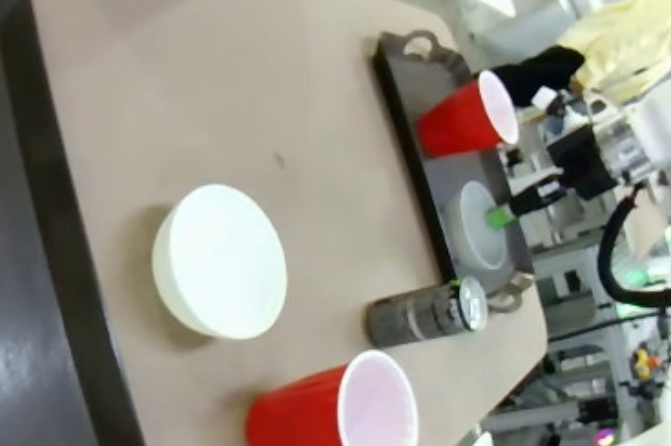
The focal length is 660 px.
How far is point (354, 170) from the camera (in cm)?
70.9
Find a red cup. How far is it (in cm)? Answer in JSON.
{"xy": [476, 117], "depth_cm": 76.0}
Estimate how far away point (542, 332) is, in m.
1.02
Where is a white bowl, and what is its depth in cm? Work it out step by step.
Location: (221, 266)
Opposite edges: (218, 184), (218, 337)
Size in pixels = 337 - 184 = 153 px
True size ~ 11.1 cm
Distance = focal length * true size / size in pixels = 660 * 11.1 / 153 = 47.9 cm
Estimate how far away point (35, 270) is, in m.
0.40
